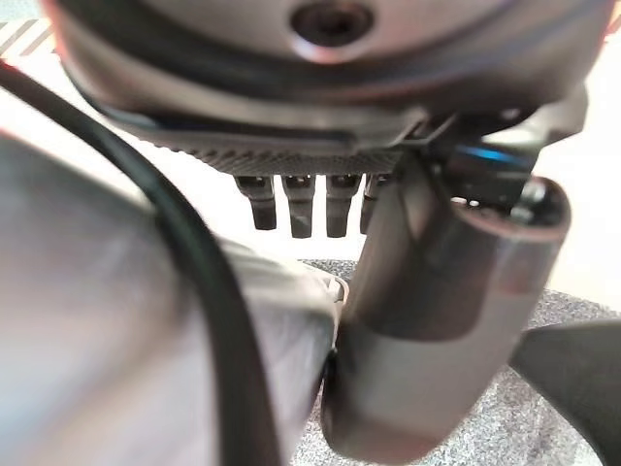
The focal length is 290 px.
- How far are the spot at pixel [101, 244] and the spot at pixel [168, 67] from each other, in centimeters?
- 4.5 cm
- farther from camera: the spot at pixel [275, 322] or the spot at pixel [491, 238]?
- the spot at pixel [275, 322]
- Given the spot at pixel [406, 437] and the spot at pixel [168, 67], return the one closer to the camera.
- the spot at pixel [168, 67]
